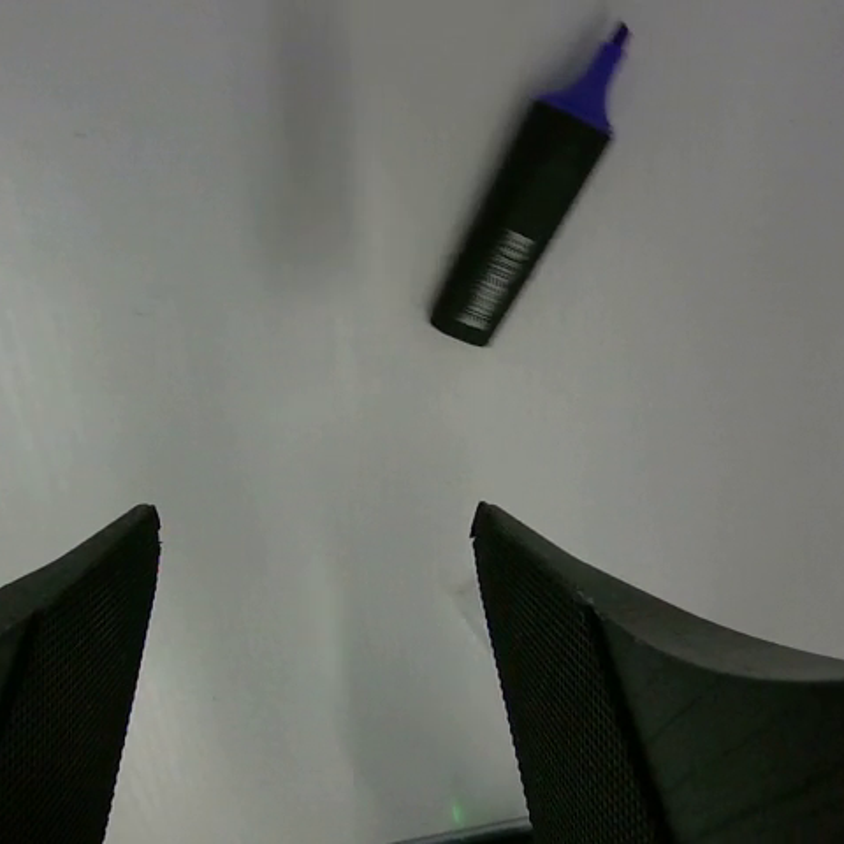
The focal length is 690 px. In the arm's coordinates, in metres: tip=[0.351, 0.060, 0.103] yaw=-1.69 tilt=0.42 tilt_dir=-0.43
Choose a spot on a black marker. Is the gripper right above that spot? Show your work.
Black marker: at (561, 141)
Where the gripper would land: (277, 359)
Gap right in the picture ≈ 0.083 m
Gap up in the picture ≈ 0.069 m
Picture right, in the arm's axes = (cos(yaw), sin(yaw)) = (cos(-1.69), sin(-1.69)) = (-0.119, -0.993)
Picture up, in the arm's axes = (-sin(yaw), cos(yaw)) = (0.993, -0.119)
Move = gap right × picture right + gap up × picture up = 0.083 × (-0.119, -0.993) + 0.069 × (0.993, -0.119) = (0.059, -0.091) m
New position = tip + move = (0.351, 0.060) + (0.059, -0.091) = (0.410, -0.031) m
Distance to move = √(0.059² + (-0.091)²) = 0.108 m
Lined up (within 0.02 m)? 0.108 ≥ 0.02, so no
